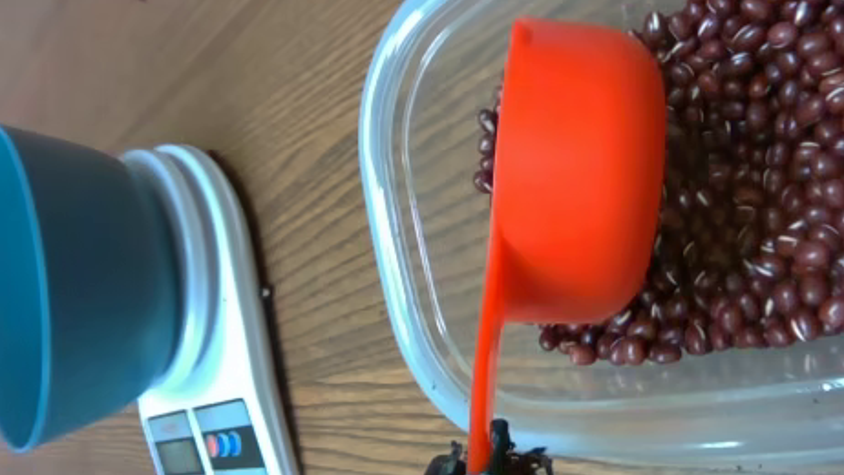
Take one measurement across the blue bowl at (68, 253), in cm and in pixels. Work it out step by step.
True span ≈ 13.8 cm
Edge pixels: (52, 138), (87, 423)
Span in pixels = √((87 − 52)² + (423 − 138)²) = 287 px
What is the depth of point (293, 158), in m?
0.310
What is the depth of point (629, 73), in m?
0.109
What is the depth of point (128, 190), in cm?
29.8
